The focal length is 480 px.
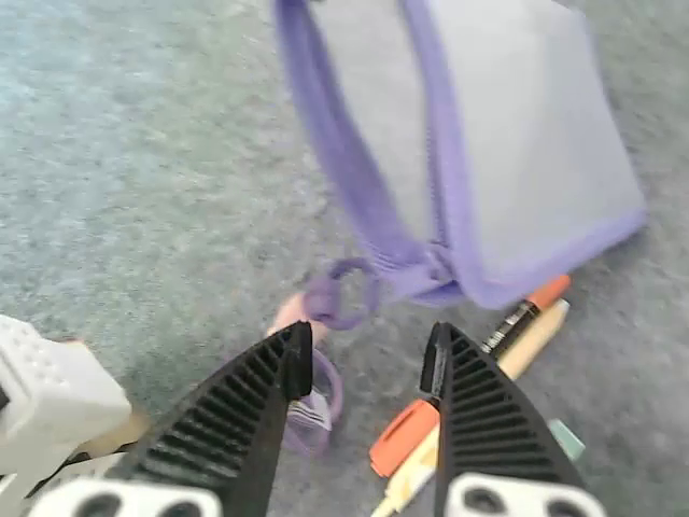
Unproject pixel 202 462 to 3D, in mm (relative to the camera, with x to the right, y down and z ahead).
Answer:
(-26, 35, 84)

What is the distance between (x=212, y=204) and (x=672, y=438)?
274 mm

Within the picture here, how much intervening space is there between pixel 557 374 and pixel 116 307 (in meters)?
0.239

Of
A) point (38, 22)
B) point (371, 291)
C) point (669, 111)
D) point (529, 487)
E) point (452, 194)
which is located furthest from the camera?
point (38, 22)

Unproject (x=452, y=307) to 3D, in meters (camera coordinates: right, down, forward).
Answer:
(0.053, 0.026, 0.263)

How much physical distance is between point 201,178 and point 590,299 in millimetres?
234

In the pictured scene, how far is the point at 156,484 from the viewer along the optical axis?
3.02 inches

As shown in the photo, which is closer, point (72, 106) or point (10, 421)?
point (10, 421)

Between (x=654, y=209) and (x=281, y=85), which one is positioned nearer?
(x=654, y=209)

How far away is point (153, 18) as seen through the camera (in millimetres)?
343

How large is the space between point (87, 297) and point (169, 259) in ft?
0.160

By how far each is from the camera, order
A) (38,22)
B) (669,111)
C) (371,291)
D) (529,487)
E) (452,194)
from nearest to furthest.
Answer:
1. (529,487)
2. (452,194)
3. (371,291)
4. (669,111)
5. (38,22)

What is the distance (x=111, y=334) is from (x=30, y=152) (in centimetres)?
13.8

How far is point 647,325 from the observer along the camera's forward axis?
0.256 m

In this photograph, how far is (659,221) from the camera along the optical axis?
27.6 cm

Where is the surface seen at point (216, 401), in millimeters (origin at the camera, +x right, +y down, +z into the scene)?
(-28, 28, 98)

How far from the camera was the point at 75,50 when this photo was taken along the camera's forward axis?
0.336 metres

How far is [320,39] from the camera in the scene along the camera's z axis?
158 millimetres

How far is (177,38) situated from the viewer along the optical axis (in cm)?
33.6

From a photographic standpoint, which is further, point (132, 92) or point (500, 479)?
point (132, 92)

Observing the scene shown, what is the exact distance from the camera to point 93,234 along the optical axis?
287mm

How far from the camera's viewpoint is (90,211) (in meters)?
0.293

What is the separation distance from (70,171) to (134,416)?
158 mm
